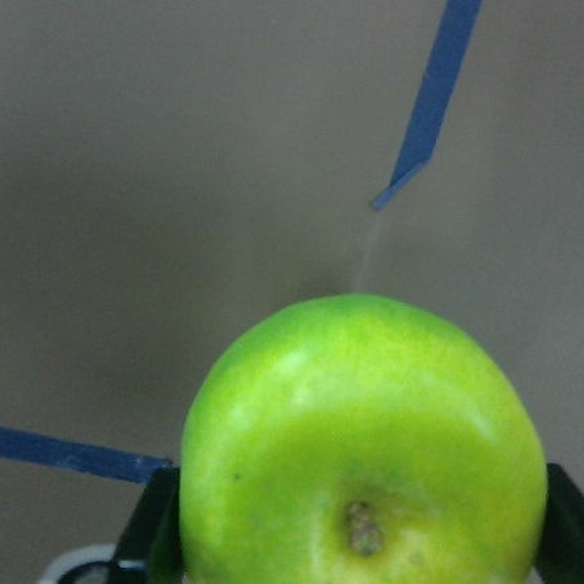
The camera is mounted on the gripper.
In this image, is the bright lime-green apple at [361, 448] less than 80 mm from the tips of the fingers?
Yes.
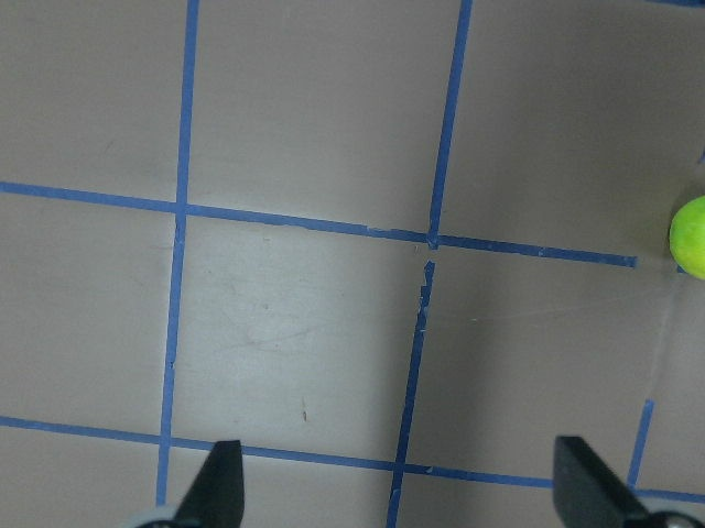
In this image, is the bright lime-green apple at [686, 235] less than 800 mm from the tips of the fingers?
Yes.
